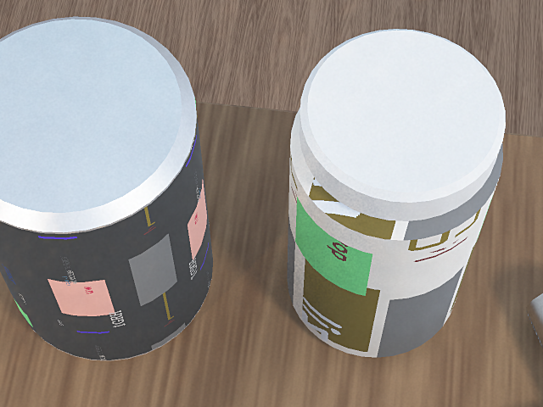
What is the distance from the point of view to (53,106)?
331mm

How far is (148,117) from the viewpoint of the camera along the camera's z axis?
0.329m

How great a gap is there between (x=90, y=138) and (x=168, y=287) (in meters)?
0.068

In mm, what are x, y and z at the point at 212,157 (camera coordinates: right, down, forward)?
(-23, -18, 450)

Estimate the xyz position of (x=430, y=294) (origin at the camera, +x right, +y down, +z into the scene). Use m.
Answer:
(0.050, 0.029, 0.364)

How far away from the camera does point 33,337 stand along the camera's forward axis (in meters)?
0.415

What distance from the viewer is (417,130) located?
0.315 metres

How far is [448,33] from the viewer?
128.9 cm

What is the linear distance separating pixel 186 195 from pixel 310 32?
970mm

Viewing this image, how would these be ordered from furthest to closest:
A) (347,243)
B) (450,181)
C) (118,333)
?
1. (118,333)
2. (347,243)
3. (450,181)

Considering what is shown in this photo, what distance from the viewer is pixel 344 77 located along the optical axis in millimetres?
324

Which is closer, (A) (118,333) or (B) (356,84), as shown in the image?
(B) (356,84)

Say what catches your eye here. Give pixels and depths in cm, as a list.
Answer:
- jar (389, 187): 30.7 cm

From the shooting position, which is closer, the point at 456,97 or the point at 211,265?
the point at 456,97

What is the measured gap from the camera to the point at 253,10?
4.280 ft

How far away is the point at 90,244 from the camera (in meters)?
0.325

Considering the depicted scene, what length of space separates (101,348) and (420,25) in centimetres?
96.0

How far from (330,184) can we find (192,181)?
4.8 centimetres
